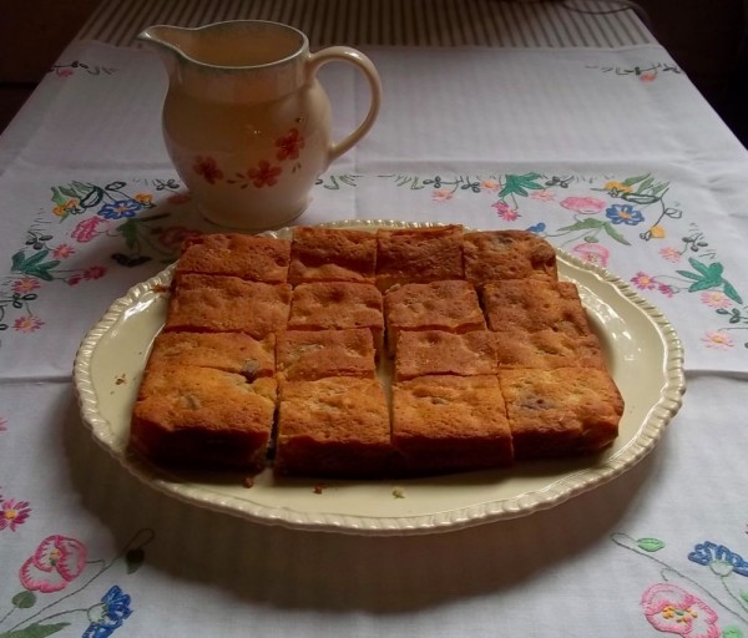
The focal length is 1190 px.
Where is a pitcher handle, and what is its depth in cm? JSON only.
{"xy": [373, 87], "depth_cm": 89.4}
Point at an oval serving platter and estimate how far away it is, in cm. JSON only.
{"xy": [393, 500], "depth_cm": 66.2}
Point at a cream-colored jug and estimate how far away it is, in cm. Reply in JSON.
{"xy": [251, 117], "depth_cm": 84.5}
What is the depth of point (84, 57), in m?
1.189
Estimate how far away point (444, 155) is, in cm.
103.6
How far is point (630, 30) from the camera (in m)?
1.271
